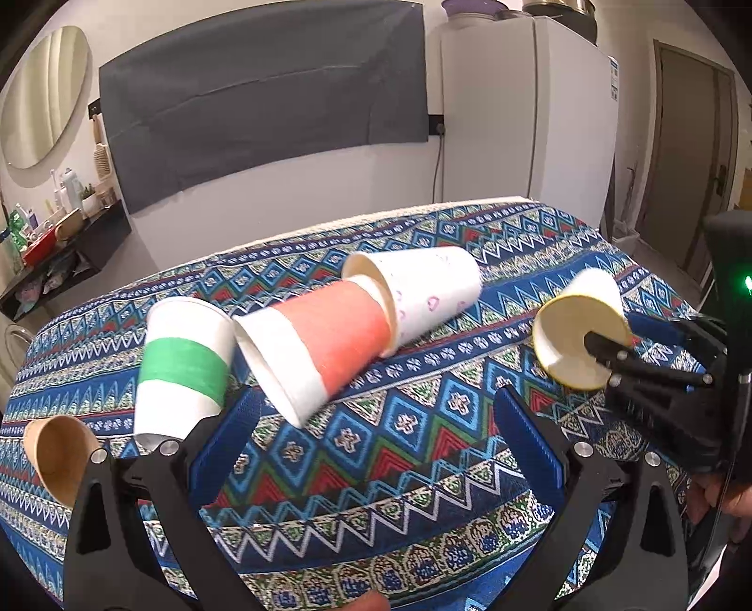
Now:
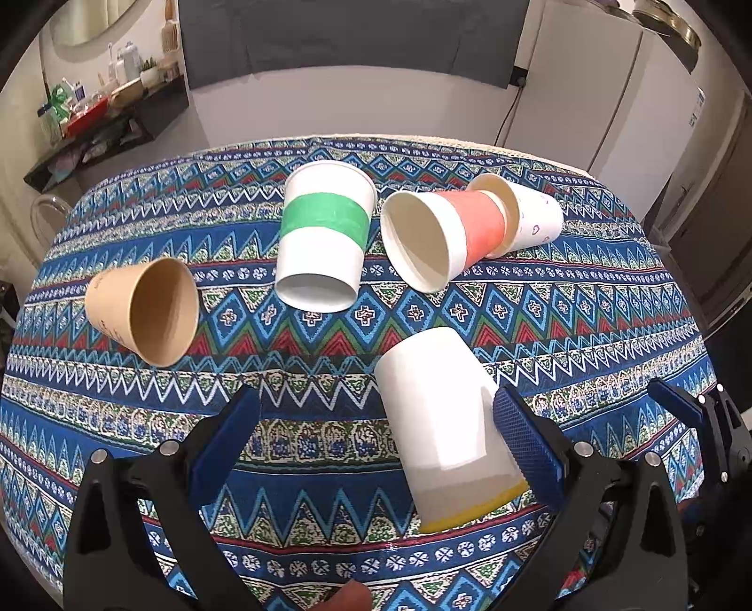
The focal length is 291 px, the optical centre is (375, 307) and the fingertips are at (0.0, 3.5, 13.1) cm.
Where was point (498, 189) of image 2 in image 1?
[370, 271]
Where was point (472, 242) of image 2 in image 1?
[325, 358]
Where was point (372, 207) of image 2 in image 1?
[230, 337]
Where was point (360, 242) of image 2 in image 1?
[202, 387]
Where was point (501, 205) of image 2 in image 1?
[377, 290]
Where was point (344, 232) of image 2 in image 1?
[178, 382]
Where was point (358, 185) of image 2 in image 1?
[207, 319]
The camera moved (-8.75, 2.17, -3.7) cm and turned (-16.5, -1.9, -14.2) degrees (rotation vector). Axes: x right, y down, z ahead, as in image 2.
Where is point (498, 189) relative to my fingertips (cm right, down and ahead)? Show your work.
Same point in image 1: (370, 271)
Lens distortion: too large to triangulate
Depth: about 20.9 cm
Right of the camera: about 10.1 cm
Down from the camera: about -9.7 cm
From the fingertips = (right, down, depth) - fingertips = (10.1, -9.7, 20.9) - (0.0, 3.5, 13.1) = (10.1, -13.2, 7.8) cm
If I closed now, would that point be between the fingertips? no
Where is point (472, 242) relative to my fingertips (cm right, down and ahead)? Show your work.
Same point in image 1: (325, 358)
Lens distortion: small
Corrected for the turn = (325, 358) rotated by (16.5, 1.9, 14.2) degrees = (334, 262)
Shift in x = 334 - 472 = -138 px
Pixels from centre = 334 - 375 = -41 px
Depth = (focal length * move right - pixels from centre * move ahead) / shift = (291 * (-8.75) - (-41) * (-3.7)) / (-138) = (-2546.25 - 151.7) / (-138) = -2697.95 / (-138) = 19.6 cm
Right of the camera: about 6.9 cm
Down from the camera: about -4.6 cm
From the fingertips = (right, down, depth) - fingertips = (6.9, -4.6, 19.6) - (0.0, 3.5, 13.1) = (6.9, -8.1, 6.5) cm
If I closed now, would that point be between the fingertips? no
